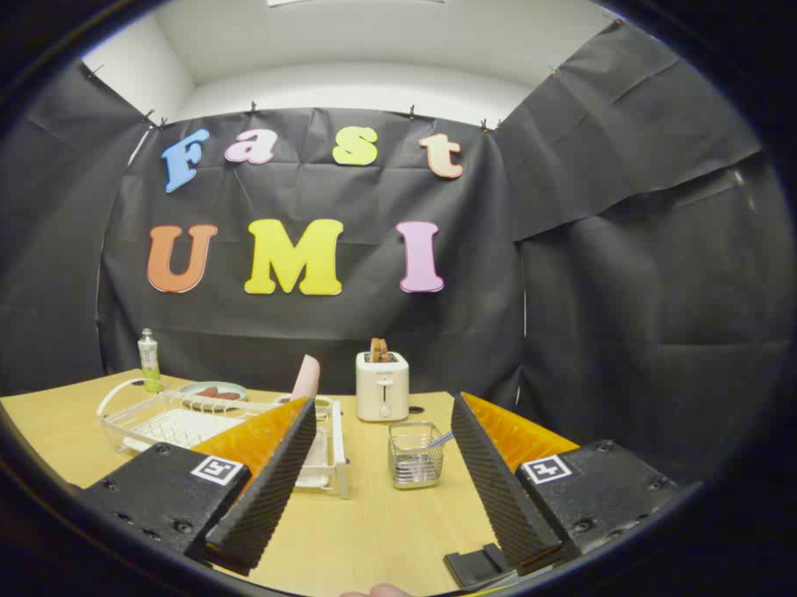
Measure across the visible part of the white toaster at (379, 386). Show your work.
Actual size ≈ 11.9 cm
Endpoints: (356, 387), (409, 385)
Size in the image = √((409 - 356)² + (387 - 385)²) = 53 px
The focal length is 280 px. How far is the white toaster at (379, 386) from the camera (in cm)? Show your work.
Distance = focal length · actual size / size in the image = 280 · 11.9 / 53 = 62.9 cm
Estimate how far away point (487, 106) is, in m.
1.183
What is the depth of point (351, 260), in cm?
98.4
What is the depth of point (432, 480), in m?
0.311
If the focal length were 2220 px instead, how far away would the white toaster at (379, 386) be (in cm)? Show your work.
Distance = focal length · actual size / size in the image = 2220 · 11.9 / 53 = 498.5 cm
